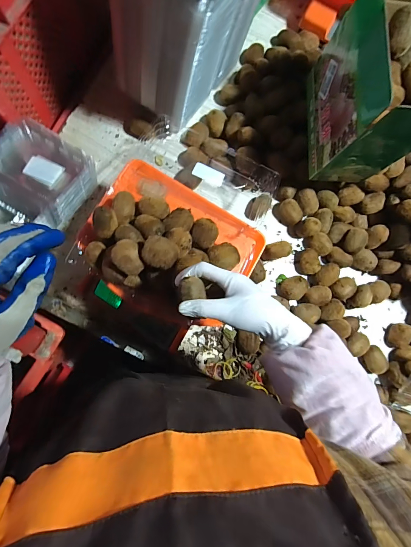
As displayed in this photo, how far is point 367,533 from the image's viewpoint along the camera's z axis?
0.556ft

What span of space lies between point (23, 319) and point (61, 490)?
0.14 meters

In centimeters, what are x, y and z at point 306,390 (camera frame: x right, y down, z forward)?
(11.4, 13.1, 33.7)

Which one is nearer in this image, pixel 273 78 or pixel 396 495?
pixel 396 495

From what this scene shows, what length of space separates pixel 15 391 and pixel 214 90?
0.81 metres

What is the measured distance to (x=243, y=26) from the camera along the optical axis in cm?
60.2

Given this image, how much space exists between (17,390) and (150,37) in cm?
71.1

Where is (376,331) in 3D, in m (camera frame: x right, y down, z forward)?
(0.402, 0.137, 0.709)

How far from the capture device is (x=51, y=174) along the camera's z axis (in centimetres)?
57.0

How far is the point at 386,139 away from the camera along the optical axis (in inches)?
28.62

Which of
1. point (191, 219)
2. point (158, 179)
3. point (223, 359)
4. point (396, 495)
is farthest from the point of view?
point (223, 359)

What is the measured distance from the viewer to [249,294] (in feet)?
1.20

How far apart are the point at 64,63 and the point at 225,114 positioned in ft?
1.23

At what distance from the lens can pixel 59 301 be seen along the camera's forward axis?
0.58 metres

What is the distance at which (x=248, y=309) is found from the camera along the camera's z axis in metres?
0.36

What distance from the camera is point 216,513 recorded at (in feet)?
0.56

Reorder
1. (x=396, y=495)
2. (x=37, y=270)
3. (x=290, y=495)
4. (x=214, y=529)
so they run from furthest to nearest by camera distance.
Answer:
(x=37, y=270), (x=396, y=495), (x=290, y=495), (x=214, y=529)

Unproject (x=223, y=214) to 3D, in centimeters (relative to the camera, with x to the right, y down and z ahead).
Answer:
(3.3, -11.0, 55.2)

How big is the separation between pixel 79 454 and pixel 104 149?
64.2 cm

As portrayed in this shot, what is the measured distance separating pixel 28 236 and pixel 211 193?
478mm

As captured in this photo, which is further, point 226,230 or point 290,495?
point 226,230

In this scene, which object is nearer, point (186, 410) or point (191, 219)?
point (186, 410)

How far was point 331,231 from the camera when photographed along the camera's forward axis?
2.249 ft
